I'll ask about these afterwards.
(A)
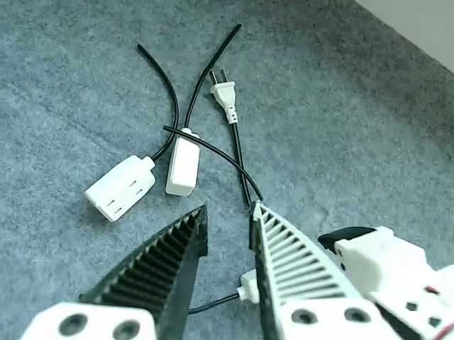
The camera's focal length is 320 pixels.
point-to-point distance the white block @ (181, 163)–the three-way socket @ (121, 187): 4.9 cm
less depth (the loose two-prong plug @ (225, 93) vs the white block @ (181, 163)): the white block
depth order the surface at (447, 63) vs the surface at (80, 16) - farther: the surface at (447, 63)
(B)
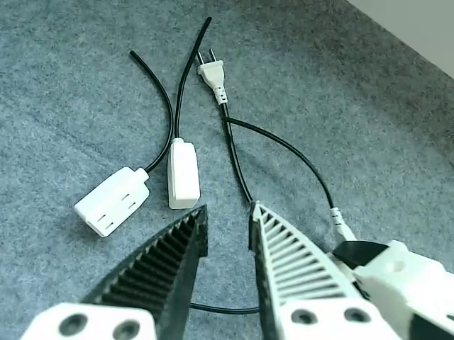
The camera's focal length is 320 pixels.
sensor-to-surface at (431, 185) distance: 34.6 cm
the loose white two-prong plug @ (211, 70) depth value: 29.0 cm
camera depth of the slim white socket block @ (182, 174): 24.6 cm
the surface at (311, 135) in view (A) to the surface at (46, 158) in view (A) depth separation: 6.7 cm
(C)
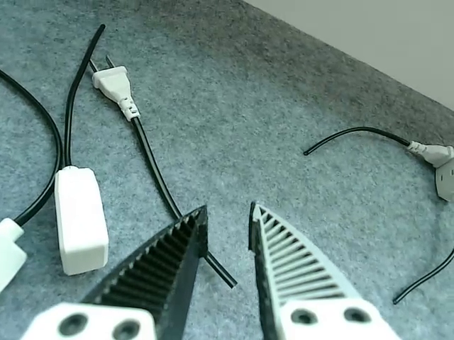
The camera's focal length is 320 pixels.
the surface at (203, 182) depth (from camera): 22.2 cm
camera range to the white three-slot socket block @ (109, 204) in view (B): 23.1 cm
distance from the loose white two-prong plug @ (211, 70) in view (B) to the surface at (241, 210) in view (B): 12.9 cm
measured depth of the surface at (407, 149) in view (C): 31.9 cm
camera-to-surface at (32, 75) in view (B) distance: 26.0 cm
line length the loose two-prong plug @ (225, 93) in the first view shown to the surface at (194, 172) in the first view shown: 9.0 cm
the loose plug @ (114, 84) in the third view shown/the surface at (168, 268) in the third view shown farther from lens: the loose plug @ (114, 84) in the third view shown
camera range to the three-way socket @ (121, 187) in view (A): 24.5 cm
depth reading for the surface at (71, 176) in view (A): 26.3 cm
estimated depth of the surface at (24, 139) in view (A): 25.9 cm
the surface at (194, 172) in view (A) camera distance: 25.9 cm
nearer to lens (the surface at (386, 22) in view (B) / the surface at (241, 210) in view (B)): the surface at (241, 210) in view (B)
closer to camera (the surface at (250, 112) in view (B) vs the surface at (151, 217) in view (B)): the surface at (151, 217) in view (B)
